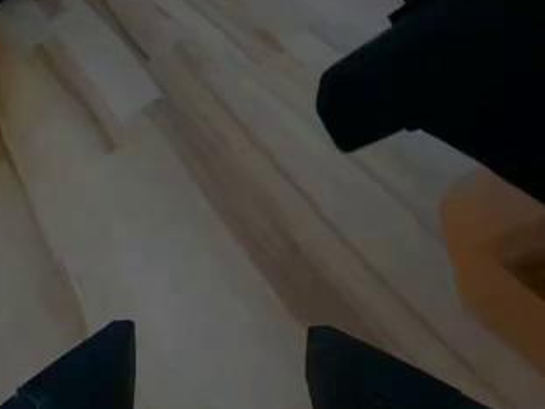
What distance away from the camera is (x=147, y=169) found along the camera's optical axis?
1.347ft

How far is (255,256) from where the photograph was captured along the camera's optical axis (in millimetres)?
346

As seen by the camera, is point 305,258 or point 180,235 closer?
point 305,258

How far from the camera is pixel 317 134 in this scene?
0.393 metres

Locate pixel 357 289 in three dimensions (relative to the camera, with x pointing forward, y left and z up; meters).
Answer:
(0.319, -0.045, -0.047)

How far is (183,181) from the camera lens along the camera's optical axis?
395mm

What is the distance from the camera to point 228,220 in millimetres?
367

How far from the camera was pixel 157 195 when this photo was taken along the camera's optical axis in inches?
15.47

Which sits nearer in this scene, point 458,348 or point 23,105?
point 458,348

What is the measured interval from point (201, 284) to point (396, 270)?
112 mm

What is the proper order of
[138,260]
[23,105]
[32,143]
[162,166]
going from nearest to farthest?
1. [138,260]
2. [162,166]
3. [32,143]
4. [23,105]

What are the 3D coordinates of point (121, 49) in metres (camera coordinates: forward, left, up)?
(0.508, 0.138, 0.140)

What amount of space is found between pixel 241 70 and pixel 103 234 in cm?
16.9

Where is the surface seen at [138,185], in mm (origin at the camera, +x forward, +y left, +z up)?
(403, 97, 14)

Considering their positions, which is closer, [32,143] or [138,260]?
[138,260]

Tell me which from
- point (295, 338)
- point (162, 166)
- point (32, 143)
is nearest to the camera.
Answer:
point (295, 338)

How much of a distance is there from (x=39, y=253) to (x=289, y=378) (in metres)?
0.205

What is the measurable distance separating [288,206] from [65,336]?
0.163 m

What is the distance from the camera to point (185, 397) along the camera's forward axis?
0.983 feet

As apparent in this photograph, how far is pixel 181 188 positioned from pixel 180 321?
4.00 inches

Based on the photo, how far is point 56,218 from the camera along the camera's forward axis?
40.2cm

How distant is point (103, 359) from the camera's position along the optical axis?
0.272 feet

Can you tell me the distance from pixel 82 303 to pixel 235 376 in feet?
0.386
